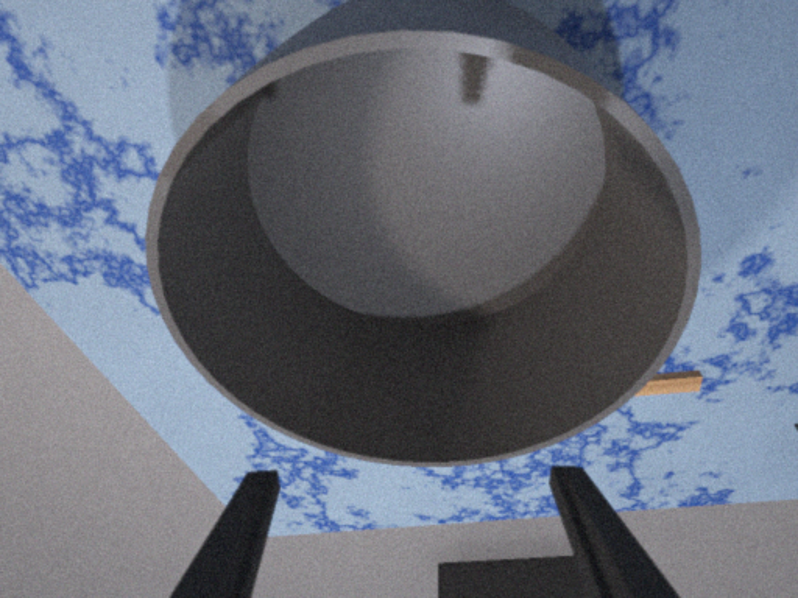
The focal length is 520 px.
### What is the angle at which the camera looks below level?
approximately 50 degrees

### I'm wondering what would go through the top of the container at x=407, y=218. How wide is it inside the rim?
approximately 13.4 cm

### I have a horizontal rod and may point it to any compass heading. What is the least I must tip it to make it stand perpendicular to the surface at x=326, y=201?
approximately 90 degrees

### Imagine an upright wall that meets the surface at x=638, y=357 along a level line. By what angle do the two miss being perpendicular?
approximately 89 degrees

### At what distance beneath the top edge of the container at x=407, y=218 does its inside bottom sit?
approximately 6.7 cm

